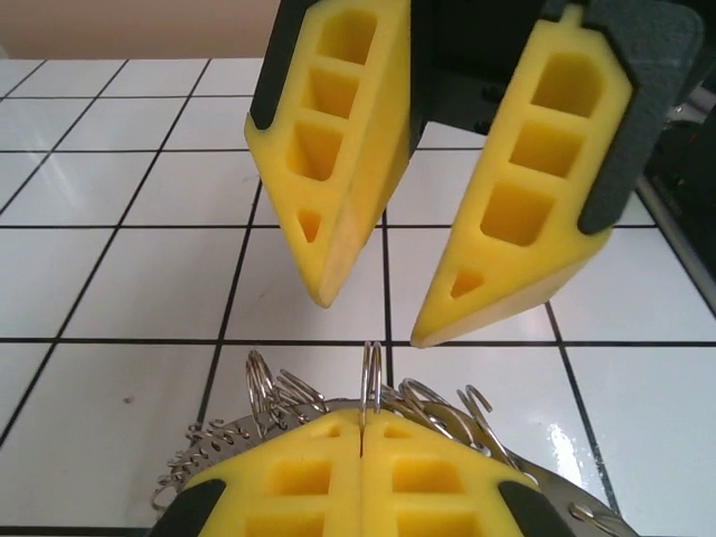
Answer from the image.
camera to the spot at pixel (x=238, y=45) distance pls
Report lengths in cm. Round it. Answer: I'd say 56 centimeters.
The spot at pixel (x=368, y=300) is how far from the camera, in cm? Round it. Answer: It's 28 centimeters away.
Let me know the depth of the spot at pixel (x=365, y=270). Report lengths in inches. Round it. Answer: Maybe 12 inches.
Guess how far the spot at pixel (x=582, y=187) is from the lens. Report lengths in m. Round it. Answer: 0.08 meters, roughly.
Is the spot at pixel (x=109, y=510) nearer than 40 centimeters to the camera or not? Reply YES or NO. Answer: YES
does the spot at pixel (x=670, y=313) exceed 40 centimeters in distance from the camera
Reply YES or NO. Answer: NO
